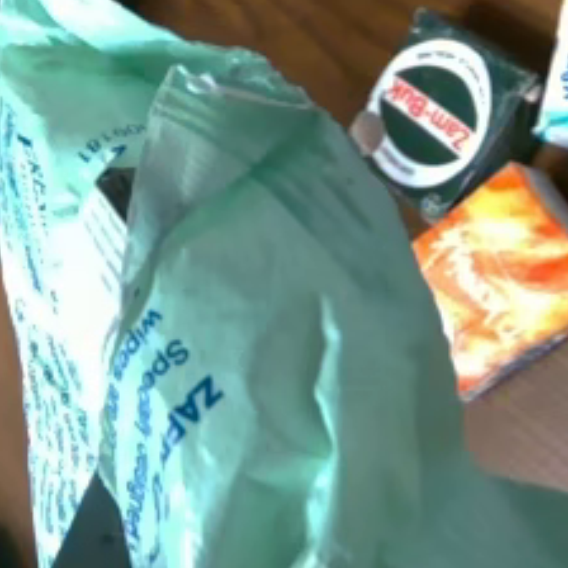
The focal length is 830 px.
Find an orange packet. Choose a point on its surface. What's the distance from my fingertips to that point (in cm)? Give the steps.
Where the fingertips would meet: at (175, 515), depth ≈ 9.5 cm
Orange packet: at (521, 272), depth ≈ 26.3 cm
Ahead = object depth − fingertip depth = 26.3 − 9.5 = 16.8 cm
Right of the fingertips ≈ 11.0 cm
Down from the fingertips ≈ -1.6 cm
Distance = √(ahead² + right² + down²) = √(16.8² + 11.0² + (-1.6)²) = 20.1 cm
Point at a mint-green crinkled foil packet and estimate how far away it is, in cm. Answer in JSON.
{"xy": [239, 386], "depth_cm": 6.3}
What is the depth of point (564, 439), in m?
0.273
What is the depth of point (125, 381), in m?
0.067
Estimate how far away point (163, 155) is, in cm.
7.5
